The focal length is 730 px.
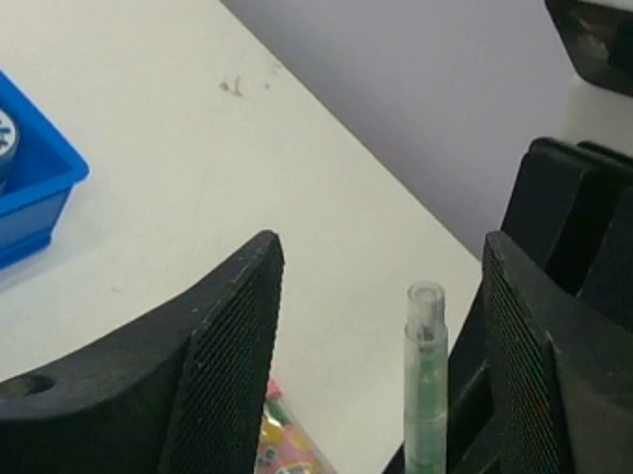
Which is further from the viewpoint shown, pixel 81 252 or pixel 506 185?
pixel 506 185

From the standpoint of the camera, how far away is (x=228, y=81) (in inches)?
30.79

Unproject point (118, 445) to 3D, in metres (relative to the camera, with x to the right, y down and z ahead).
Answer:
(-0.018, 0.019, 0.071)

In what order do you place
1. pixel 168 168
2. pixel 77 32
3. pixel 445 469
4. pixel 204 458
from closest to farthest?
pixel 204 458 < pixel 445 469 < pixel 168 168 < pixel 77 32

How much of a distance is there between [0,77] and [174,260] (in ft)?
0.606

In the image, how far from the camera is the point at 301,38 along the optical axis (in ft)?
2.870

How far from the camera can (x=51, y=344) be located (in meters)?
0.517

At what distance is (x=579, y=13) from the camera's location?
0.586 ft

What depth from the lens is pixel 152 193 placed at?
63.8 centimetres

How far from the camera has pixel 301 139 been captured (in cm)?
77.9

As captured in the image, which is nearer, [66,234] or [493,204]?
[66,234]

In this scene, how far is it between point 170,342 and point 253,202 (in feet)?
1.952

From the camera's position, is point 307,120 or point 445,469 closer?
point 445,469

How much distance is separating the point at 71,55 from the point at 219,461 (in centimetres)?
66.0

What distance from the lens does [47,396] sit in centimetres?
7.6

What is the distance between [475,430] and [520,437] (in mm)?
91

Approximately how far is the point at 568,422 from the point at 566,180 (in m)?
0.134

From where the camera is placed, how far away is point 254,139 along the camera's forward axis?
0.744m

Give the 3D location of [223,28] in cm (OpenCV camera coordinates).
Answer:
(-10.7, -23.9, 83.7)

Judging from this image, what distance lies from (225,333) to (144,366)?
0.021 meters

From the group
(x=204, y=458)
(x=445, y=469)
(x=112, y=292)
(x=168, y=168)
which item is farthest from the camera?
(x=168, y=168)

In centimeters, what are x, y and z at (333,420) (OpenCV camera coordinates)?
(1.4, 14.0, 57.9)

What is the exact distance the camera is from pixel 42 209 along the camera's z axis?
512 mm
